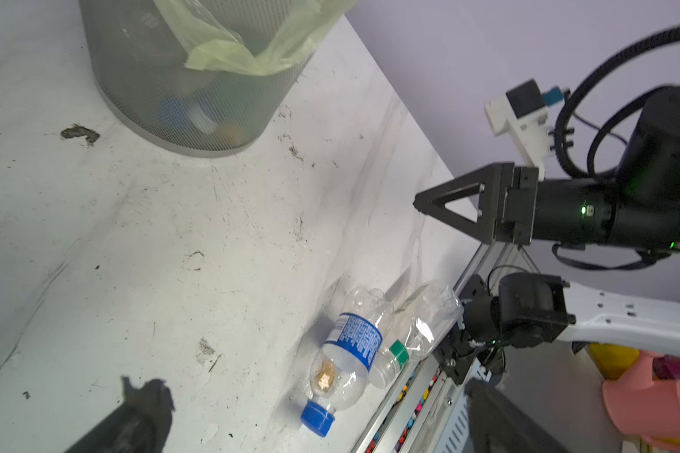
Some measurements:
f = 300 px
Operator: left or right of the jaws: the blue label
Robot: Right.
Operator: Would the blue label remain out ahead of the end effector after it moves 100 mm forward? Write 1 for yes and 0 for no.
Robot: 1
